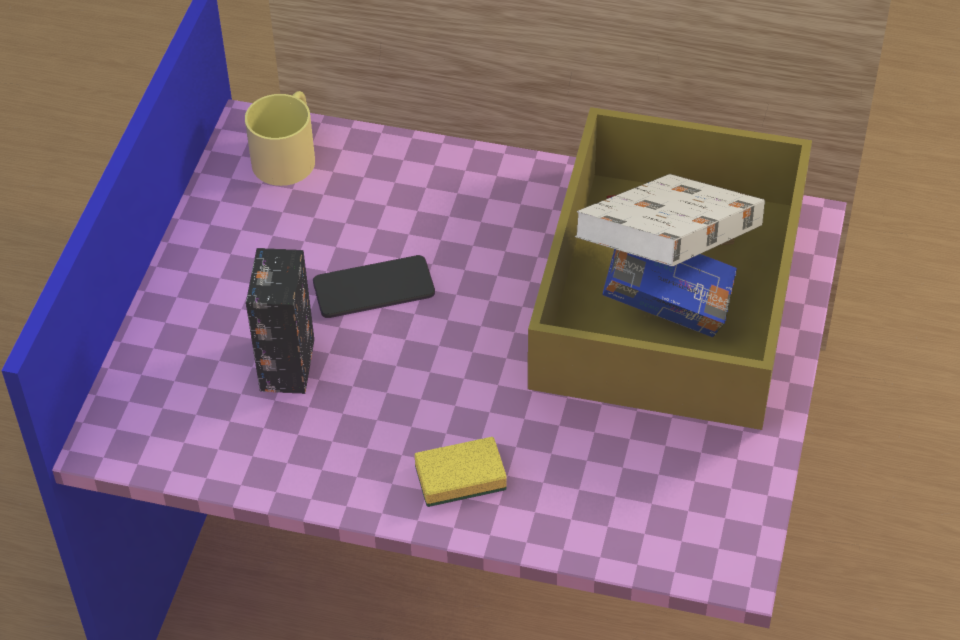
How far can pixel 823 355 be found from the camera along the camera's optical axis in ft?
10.985

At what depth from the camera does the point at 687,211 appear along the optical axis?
2503 mm

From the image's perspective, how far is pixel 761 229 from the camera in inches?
106.42

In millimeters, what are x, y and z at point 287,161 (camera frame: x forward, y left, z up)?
(2739, 265, 218)

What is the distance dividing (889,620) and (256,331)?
3.767 ft

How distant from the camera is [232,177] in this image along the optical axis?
2785 millimetres

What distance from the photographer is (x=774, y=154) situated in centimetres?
266.5

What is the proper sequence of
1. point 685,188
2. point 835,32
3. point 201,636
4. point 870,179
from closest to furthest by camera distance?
point 685,188 < point 835,32 < point 201,636 < point 870,179

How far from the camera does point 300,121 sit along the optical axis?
2.785m

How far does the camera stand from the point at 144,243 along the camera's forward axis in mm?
2647

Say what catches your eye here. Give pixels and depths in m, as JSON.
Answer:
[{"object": "box", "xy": [674, 289], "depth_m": 2.520}, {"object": "sponge", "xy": [460, 471], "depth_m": 2.421}]

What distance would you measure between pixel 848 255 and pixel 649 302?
1.068 metres

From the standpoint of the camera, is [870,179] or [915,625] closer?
[915,625]

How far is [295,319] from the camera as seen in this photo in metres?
2.422

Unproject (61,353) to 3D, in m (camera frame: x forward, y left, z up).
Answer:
(2.426, 0.510, -0.041)

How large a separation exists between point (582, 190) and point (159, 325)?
1.929 feet

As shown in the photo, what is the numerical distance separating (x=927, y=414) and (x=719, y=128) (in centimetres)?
83.8

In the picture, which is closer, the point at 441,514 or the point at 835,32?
the point at 441,514
